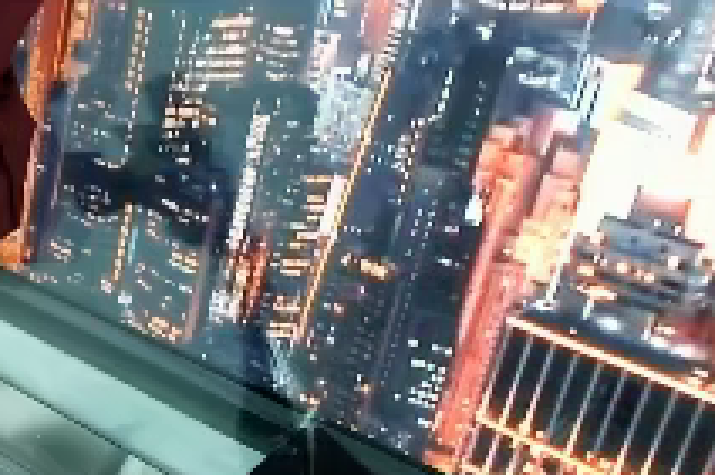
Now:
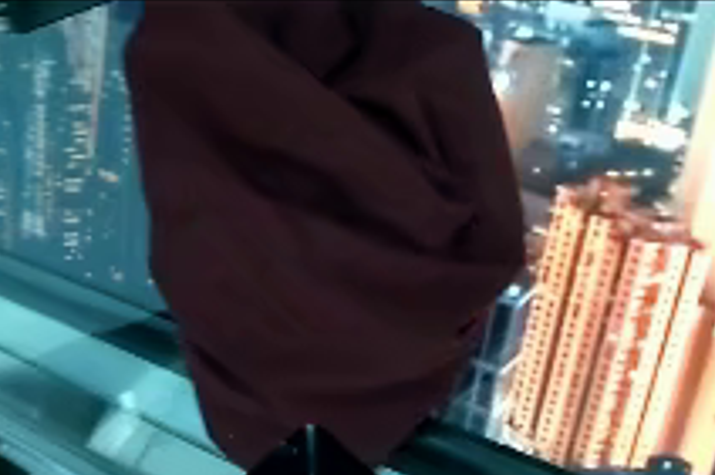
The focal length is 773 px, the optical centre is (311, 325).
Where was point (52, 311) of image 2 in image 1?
[121, 369]
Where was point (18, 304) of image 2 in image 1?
[80, 358]
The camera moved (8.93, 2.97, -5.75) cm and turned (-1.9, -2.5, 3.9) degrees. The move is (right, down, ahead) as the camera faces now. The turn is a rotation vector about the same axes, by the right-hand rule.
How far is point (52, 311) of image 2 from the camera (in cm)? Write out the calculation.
Same point in image 1: (121, 369)
Lens distortion: small
Corrected for the turn = (121, 369) rotated by (1.9, 2.5, -3.9) degrees = (159, 355)
Parallax in x = 159 - 52 = 107 px
Pixels from centre = 159 - 311 = -152 px
Depth = (focal length · move right - pixels from centre · move ahead) / parallax = (773 · 8.93 - (-152) · (-5.75)) / 107 = (6902.89 - 874) / 107 = 6028.89 / 107 = 56.3 cm
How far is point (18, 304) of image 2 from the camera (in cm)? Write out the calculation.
Same point in image 1: (80, 358)
Lens distortion: small
Corrected for the turn = (80, 358) rotated by (1.9, 2.5, -3.9) degrees = (118, 346)
Parallax in x = 118 - 18 = 100 px
Pixels from centre = 118 - 311 = -193 px
Depth = (focal length · move right - pixels from centre · move ahead) / parallax = (773 · 8.93 - (-193) · (-5.75)) / 100 = (6902.89 - 1109.75) / 100 = 5793.14 / 100 = 57.9 cm
